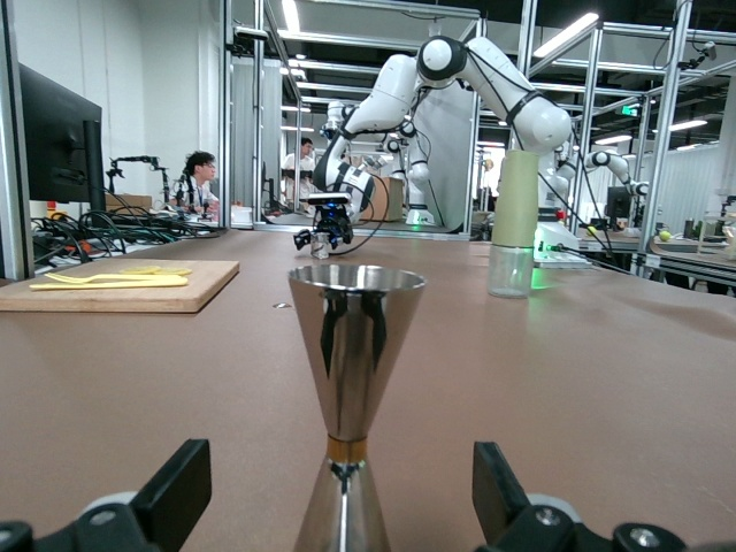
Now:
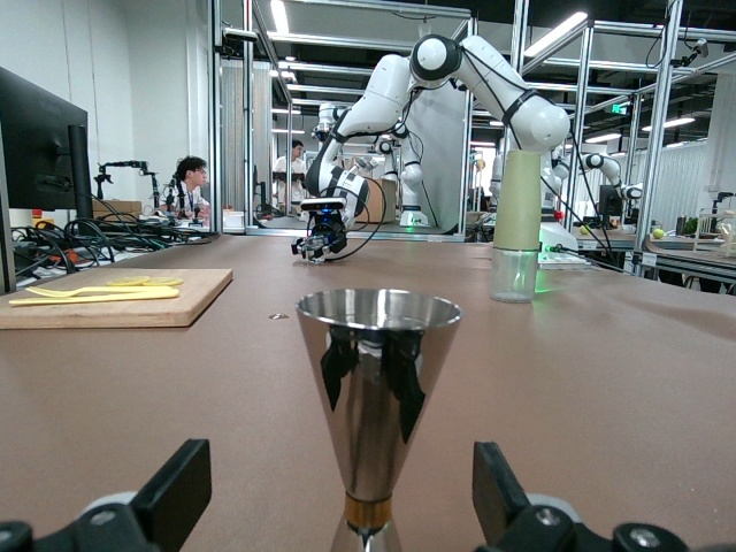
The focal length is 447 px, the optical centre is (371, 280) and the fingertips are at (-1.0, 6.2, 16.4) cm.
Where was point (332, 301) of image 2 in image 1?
[319, 273]
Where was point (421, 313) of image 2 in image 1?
[393, 282]
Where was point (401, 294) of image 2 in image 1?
[377, 270]
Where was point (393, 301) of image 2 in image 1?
[371, 274]
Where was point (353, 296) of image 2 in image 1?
[337, 270]
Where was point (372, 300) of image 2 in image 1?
[353, 273]
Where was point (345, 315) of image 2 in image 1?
[329, 282]
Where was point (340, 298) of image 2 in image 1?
[326, 271]
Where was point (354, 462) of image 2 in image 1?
[339, 406]
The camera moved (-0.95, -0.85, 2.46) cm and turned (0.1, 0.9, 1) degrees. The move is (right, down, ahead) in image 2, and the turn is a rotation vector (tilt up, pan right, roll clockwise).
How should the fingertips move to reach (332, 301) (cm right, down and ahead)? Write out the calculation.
Same point in image 1: (319, 273)
Lens distortion: small
With the camera's turn undone = (319, 273) rotated by (-0.1, -0.9, -1) degrees = (312, 275)
Disparity in y = 275 - 301 = -26 px
Pixels from centre = 275 - 280 = -5 px
Depth = (focal length × move down - pixels from centre × move ahead) / disparity = (447 × (-0.85) - (-5) × 2.46) / (-26) = (-379.95 - (-12.3)) / (-26) = -367.65 / (-26) = 14.1 cm
Right of the camera = (x - centre x) × depth / focal length = (332 - 371) × 14.1 / 447 = -1.2 cm
Down from the camera = (y - centre y) × depth / focal length = (301 - 280) × 14.1 / 447 = 0.7 cm
From the fingertips = (right, down, depth) - fingertips = (-1.2, 0.7, 14.1) - (-1.0, 6.2, 16.4) = (-0.2, -5.5, -2.3) cm
If I closed now, would that point be between the fingertips? no
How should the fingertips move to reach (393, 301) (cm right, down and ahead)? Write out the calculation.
Same point in image 1: (371, 274)
Lens distortion: small
With the camera's turn undone = (371, 274) rotated by (-0.1, -0.9, -1) degrees = (364, 275)
Disparity in x = 364 - 393 = -29 px
Pixels from centre = 364 - 371 = -7 px
Depth = (focal length × move right - pixels from centre × move ahead) / disparity = (447 × (-0.95) - (-7) × 2.46) / (-29) = (-424.65 - (-17.22)) / (-29) = -407.43 / (-29) = 14.0 cm
Right of the camera = (x - centre x) × depth / focal length = (393 - 371) × 14.0 / 447 = 0.7 cm
Down from the camera = (y - centre y) × depth / focal length = (301 - 280) × 14.0 / 447 = 0.7 cm
From the fingertips = (right, down, depth) - fingertips = (0.7, 0.7, 14.0) - (-1.0, 6.2, 16.4) = (1.7, -5.5, -2.4) cm
If I closed now, would that point be between the fingertips? no
